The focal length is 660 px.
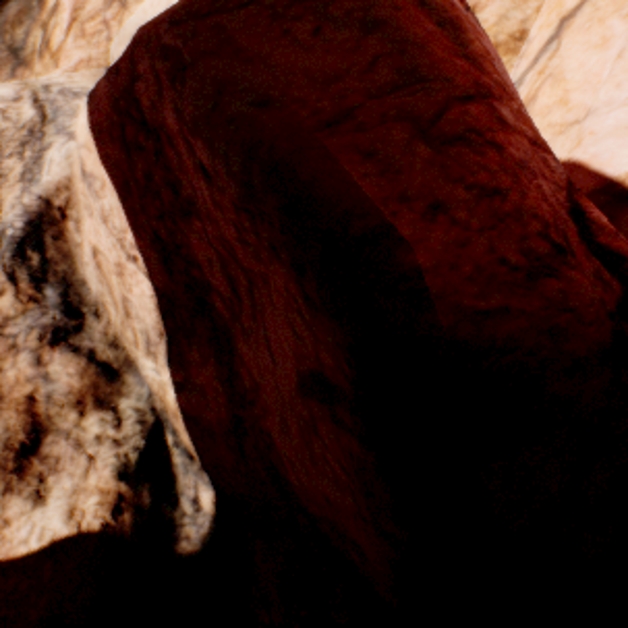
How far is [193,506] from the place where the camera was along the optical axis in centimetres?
520

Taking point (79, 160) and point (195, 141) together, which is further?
point (79, 160)

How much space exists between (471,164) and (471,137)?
0.12m

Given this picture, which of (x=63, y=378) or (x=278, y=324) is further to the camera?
(x=63, y=378)

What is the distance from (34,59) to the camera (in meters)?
13.5

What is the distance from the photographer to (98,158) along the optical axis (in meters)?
4.32

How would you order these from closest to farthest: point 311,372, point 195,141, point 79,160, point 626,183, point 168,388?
point 311,372, point 195,141, point 79,160, point 168,388, point 626,183

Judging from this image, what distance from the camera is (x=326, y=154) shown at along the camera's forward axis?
2434 mm

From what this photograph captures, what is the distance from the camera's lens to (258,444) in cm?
372

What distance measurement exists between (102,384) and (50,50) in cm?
966

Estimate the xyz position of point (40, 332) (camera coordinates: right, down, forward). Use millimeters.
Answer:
(-2027, 100, 5399)

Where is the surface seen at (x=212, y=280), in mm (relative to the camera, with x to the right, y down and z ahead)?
(-524, -198, 3667)

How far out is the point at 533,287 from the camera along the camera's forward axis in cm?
235

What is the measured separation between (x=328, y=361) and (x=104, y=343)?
11.4 ft

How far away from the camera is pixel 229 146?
8.41ft

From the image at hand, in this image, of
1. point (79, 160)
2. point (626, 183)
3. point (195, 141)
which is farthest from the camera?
point (626, 183)

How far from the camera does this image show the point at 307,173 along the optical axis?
7.71 ft

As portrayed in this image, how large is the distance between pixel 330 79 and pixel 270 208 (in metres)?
0.68

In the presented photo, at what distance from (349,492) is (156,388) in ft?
8.79

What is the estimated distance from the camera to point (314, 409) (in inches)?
110

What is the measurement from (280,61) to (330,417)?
150cm

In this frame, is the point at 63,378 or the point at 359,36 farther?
the point at 63,378

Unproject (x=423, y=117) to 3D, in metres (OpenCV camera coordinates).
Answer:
(0.44, -0.79, 2.53)
